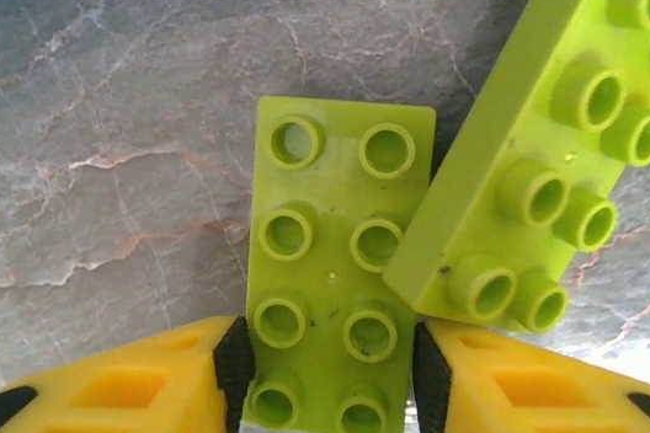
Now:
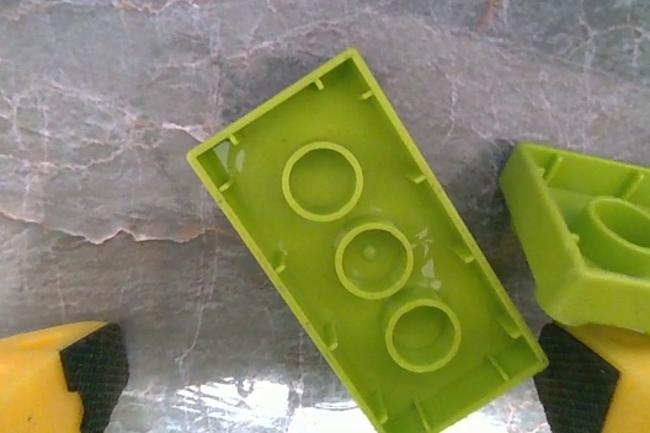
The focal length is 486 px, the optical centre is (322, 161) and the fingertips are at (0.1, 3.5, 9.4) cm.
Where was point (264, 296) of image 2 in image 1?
[210, 278]
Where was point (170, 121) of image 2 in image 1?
[73, 161]
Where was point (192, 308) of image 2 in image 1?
[157, 309]
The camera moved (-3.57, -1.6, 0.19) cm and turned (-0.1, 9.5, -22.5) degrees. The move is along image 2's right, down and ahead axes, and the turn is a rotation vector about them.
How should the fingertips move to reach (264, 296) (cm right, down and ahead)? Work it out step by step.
In image 1: (210, 278)
Lens distortion: small
Without the rotation = (210, 278) rotated by (0.1, -9.5, 22.5) degrees = (84, 213)
Parallax in x = 84 - 264 = -180 px
Pixels from centre = 84 - 322 = -238 px
Depth = (focal length · move right - pixels from centre · move ahead) / parallax = (486 · (-3.57) - (-238) · 0.19) / (-180) = (-1735.02 - (-45.22)) / (-180) = -1689.8 / (-180) = 9.4 cm
Right of the camera = (x - centre x) · depth / focal length = (264 - 322) · 9.4 / 486 = -1.1 cm
Down from the camera = (y - centre y) · depth / focal length = (296 - 161) · 9.4 / 486 = 2.6 cm
From the fingertips = (right, down, depth) - fingertips = (-1.1, 2.6, 9.4) - (0.1, 3.5, 9.4) = (-1.2, -0.9, 0.0) cm
Is that point where the fingertips would close? yes
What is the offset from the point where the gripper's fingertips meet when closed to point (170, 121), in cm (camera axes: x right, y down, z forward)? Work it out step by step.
In image 1: (73, 161)
Lens distortion: small
Without the rotation = (73, 161) rotated by (0.1, -9.5, 22.5) degrees = (-15, 38)
Parallax in x = -15 - 170 = -185 px
Pixels from centre = -15 - 322 = -337 px
Depth = (focal length · move right - pixels from centre · move ahead) / parallax = (486 · (-3.57) - (-337) · 0.19) / (-185) = (-1735.02 - (-64.03)) / (-185) = -1670.99 / (-185) = 9.0 cm
Right of the camera = (x - centre x) · depth / focal length = (170 - 322) · 9.0 / 486 = -2.8 cm
Down from the camera = (y - centre y) · depth / focal length = (121 - 161) · 9.0 / 486 = -0.7 cm
From the fingertips = (right, down, depth) - fingertips = (-2.8, -0.7, 9.0) - (0.1, 3.5, 9.4) = (-2.9, -4.2, -0.4) cm
Is that point where the fingertips would close? no
